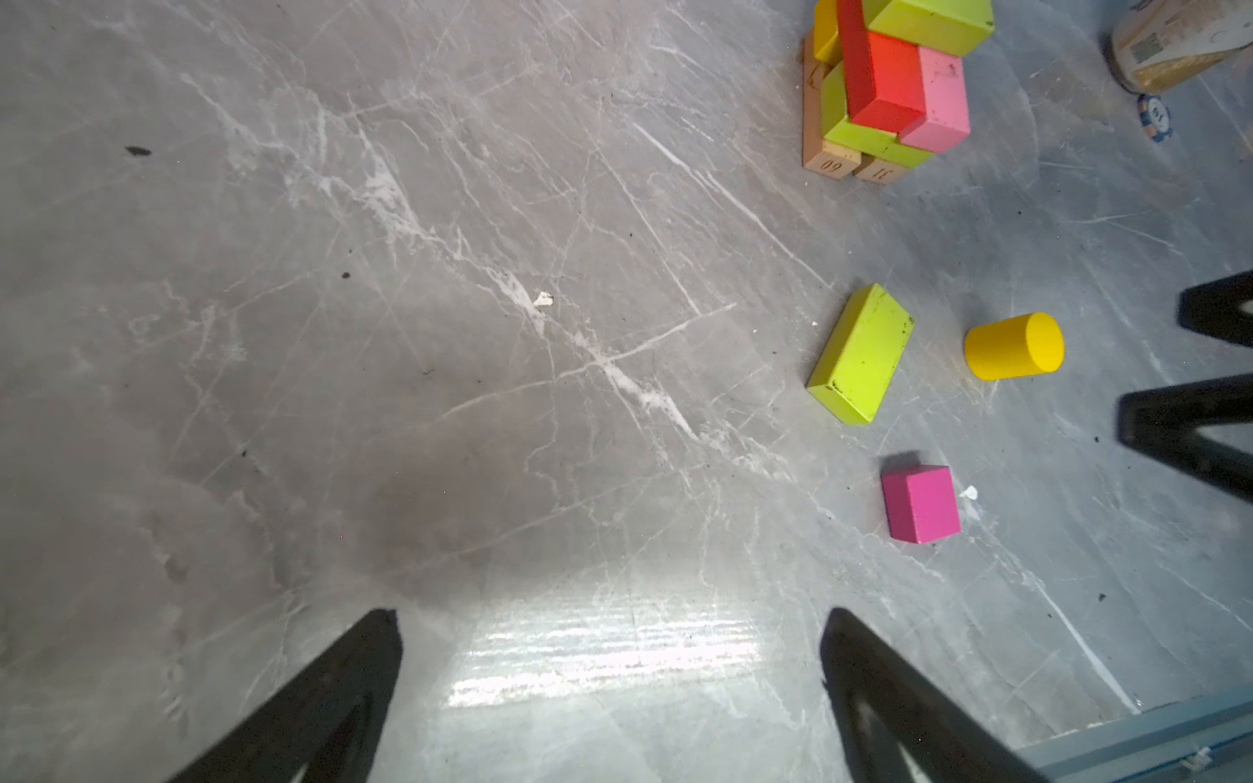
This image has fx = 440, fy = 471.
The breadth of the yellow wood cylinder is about 29 millimeters.
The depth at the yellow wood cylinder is 227 millimeters.
